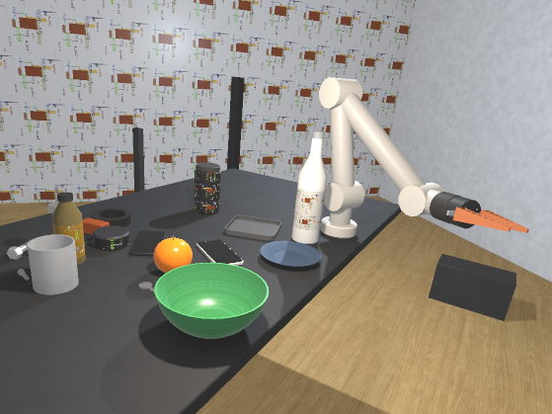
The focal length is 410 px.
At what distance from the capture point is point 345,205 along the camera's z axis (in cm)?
115.8

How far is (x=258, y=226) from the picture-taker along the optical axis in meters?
1.21

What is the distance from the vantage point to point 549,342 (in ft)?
7.56

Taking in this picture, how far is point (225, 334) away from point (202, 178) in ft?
2.23

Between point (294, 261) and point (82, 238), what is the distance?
1.610 feet

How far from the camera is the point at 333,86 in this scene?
3.704ft

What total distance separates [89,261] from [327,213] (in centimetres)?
78.5

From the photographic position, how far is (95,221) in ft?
3.44

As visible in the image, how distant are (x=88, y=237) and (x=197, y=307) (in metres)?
0.44

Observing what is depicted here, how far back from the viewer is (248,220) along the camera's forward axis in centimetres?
124.9

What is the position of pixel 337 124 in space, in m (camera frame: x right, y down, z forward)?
(0.171, -0.227, 1.153)

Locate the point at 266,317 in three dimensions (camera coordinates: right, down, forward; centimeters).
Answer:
(-1.8, 20.9, 75.2)

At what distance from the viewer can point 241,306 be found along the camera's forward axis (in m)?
0.75

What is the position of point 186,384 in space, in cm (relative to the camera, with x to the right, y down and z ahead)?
(-12.9, 25.6, 56.6)

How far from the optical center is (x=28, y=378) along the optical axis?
547 millimetres

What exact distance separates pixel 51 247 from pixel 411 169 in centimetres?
87.4

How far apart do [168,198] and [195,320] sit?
33.88 inches

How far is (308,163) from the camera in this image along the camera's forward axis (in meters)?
1.08
